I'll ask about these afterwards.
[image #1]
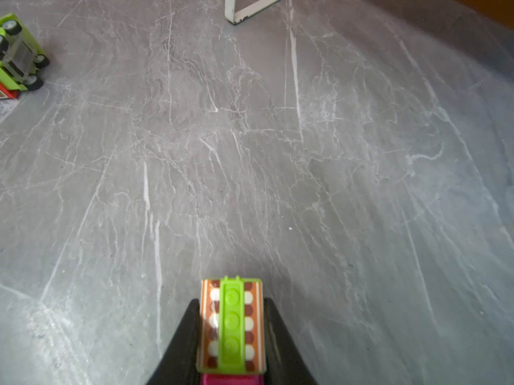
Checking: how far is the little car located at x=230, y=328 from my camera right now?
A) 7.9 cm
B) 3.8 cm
A
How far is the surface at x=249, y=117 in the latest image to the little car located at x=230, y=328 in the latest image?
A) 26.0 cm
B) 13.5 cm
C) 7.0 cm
B
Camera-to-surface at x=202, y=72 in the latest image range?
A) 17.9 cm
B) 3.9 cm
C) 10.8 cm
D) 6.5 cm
A
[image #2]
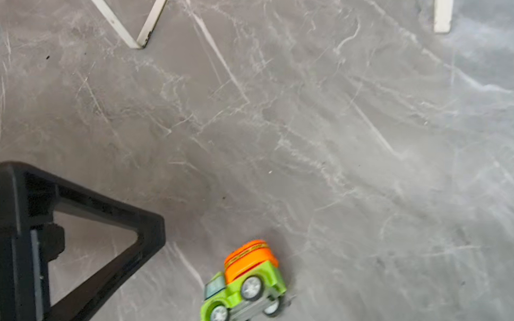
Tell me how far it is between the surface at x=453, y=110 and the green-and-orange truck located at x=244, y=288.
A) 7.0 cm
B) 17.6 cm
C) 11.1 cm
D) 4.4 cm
B
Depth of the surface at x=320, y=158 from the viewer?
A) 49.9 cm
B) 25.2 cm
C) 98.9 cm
B
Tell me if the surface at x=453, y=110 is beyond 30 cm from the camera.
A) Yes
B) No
B
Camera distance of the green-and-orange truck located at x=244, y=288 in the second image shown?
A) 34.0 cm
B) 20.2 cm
B
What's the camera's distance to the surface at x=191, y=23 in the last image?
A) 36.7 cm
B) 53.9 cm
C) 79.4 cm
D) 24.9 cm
A
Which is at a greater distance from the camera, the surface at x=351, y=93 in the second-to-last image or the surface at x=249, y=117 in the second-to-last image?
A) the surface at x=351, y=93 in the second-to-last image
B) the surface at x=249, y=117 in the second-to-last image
A
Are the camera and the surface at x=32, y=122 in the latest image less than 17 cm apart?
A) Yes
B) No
B
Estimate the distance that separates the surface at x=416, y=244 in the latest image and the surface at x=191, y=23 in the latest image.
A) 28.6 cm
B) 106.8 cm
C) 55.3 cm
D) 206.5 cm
A
